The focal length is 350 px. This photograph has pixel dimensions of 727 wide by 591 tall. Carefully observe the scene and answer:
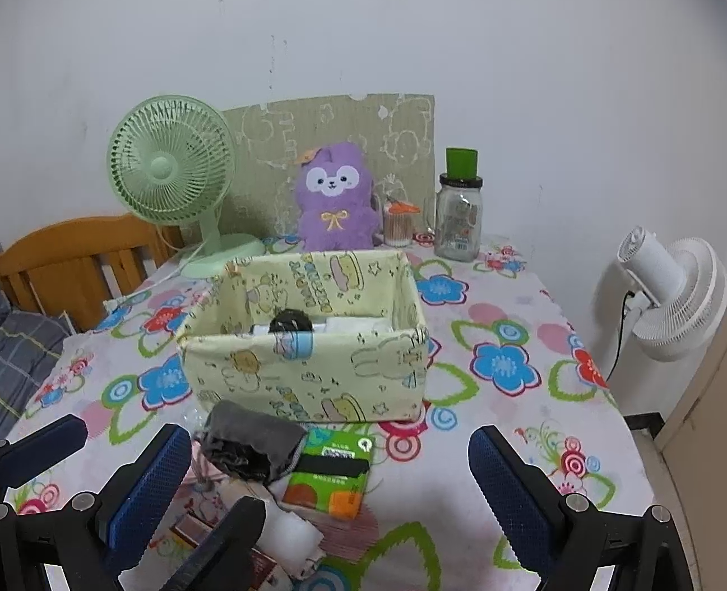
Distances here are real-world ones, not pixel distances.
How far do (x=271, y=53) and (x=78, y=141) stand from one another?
0.536 meters

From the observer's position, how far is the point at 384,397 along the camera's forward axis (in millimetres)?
264

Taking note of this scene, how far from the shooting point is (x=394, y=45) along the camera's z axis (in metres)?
0.515

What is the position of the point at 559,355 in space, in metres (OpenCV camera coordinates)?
(0.234, 0.064, 0.357)

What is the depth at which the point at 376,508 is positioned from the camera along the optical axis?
216mm

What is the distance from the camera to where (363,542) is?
0.631 ft

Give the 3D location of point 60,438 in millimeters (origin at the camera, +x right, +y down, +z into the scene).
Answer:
(-138, 62, 102)

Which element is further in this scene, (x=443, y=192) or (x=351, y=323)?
(x=443, y=192)

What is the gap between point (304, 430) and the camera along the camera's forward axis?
259 millimetres

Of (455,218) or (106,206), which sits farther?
(106,206)

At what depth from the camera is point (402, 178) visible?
64.8 centimetres

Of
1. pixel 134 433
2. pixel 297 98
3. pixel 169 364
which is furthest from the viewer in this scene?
pixel 297 98

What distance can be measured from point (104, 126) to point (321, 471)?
85.8 cm

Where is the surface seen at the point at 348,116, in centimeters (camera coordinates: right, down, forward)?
(-2.1, -33.9, 59.2)

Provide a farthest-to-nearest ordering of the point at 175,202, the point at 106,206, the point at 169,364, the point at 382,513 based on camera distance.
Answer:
the point at 106,206 > the point at 175,202 > the point at 169,364 > the point at 382,513

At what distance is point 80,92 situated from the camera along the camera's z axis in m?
0.516

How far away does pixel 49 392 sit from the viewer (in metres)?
0.303

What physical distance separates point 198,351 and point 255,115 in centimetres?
54.1

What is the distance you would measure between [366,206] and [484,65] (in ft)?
1.212

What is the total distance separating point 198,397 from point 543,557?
28.5 cm

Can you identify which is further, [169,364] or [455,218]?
[455,218]

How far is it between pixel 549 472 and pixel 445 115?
595mm

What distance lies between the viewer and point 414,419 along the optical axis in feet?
0.922
